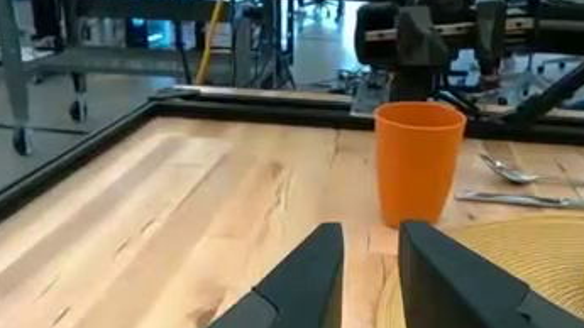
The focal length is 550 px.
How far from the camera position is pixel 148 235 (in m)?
0.481

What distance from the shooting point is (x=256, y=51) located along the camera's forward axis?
4.130 ft

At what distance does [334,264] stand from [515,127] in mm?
703

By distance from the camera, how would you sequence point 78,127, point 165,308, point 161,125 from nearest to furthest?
point 165,308 < point 161,125 < point 78,127

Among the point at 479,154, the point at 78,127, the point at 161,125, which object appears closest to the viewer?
the point at 479,154

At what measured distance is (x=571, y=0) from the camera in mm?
910

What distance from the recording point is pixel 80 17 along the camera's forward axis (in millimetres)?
3428

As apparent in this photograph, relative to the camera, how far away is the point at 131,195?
0.559 meters

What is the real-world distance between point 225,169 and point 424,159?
0.253 metres

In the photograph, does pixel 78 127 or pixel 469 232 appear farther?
pixel 78 127

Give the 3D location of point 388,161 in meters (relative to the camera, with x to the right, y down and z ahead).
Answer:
(0.082, -0.002, 0.463)

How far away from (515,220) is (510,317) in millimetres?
476

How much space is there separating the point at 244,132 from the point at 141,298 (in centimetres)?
37.0

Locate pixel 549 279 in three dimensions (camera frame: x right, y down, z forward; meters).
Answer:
(0.198, 0.089, 0.411)

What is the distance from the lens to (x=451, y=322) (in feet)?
0.246

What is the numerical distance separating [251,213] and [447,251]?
436 millimetres

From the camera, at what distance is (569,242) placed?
18.24 inches

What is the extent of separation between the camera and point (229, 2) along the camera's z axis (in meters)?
1.252

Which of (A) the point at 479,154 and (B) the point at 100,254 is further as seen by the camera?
(A) the point at 479,154

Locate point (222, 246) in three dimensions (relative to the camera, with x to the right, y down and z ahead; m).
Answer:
(-0.058, 0.069, 0.465)

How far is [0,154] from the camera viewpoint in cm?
292.1

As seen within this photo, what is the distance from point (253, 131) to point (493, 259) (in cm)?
39.3

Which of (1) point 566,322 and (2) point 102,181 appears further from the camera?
(2) point 102,181
